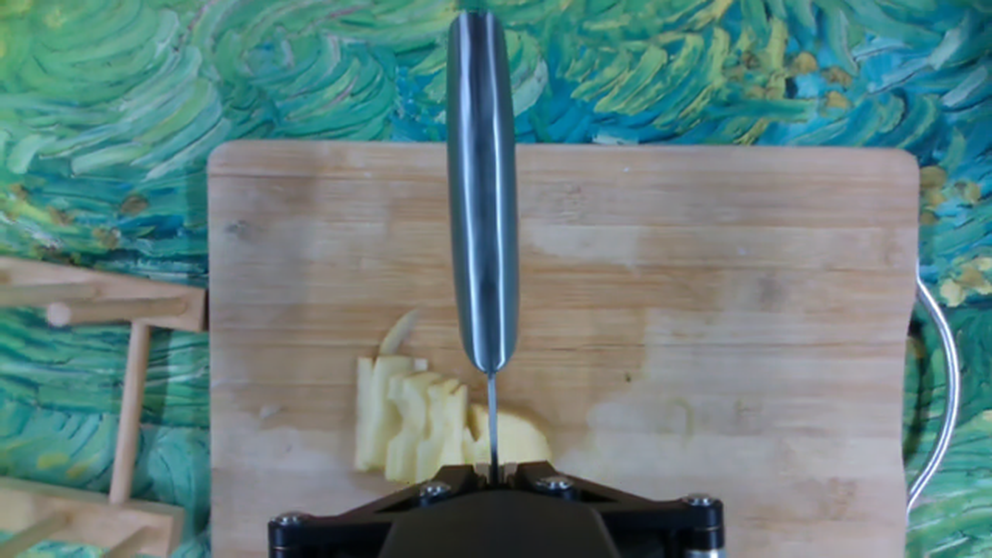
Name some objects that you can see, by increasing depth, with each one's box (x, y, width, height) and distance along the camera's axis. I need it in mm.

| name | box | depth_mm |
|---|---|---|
| wooden cutting board | [209, 141, 709, 417] | 330 |
| yellow potato slice | [378, 310, 42, 45] | 340 |
| wooden rack | [0, 257, 206, 301] | 359 |

